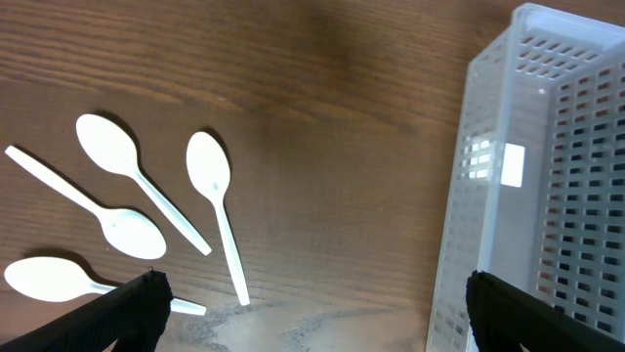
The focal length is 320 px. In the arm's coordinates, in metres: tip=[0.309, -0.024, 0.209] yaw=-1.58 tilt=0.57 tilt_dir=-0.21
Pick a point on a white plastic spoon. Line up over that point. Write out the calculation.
White plastic spoon: at (133, 235)
Going straight down, the gripper lands at: (284, 233)
Gap right in the image ≈ -0.141 m
Gap up in the image ≈ -0.002 m
Image right, in the arm's axes = (cos(yaw), sin(yaw)) = (cos(-1.58), sin(-1.58)) = (-0.009, -1.000)
Image up, in the arm's axes = (-sin(yaw), cos(yaw)) = (1.000, -0.009)
Move = gap right * image right + gap up * image up = -0.141 * (-0.009, -1.000) + (-0.002) * (1.000, -0.009) = (-0.001, 0.141) m
Goal = tip + move = (0.309, -0.024) + (-0.001, 0.141) = (0.308, 0.117) m
Length of the move = sqrt((-0.001)^2 + 0.141^2) = 0.141 m
Lined up already (within 0.02 m)? 0.141 >= 0.02, so no
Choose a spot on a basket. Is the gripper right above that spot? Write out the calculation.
Basket: at (534, 220)
Going straight down, the gripper lands at: (284, 233)
Gap right in the image ≈ 0.268 m
Gap up in the image ≈ 0.013 m
Image right, in the arm's axes = (cos(yaw), sin(yaw)) = (cos(-1.58), sin(-1.58)) = (-0.009, -1.000)
Image up, in the arm's axes = (-sin(yaw), cos(yaw)) = (1.000, -0.009)
Move = gap right * image right + gap up * image up = 0.268 * (-0.009, -1.000) + 0.013 * (1.000, -0.009) = (0.011, -0.268) m
Goal = tip + move = (0.309, -0.024) + (0.011, -0.268) = (0.320, -0.292) m
Length of the move = sqrt(0.011^2 + (-0.268)^2) = 0.268 m
Lined up (within 0.02 m)? 0.268 >= 0.02, so no
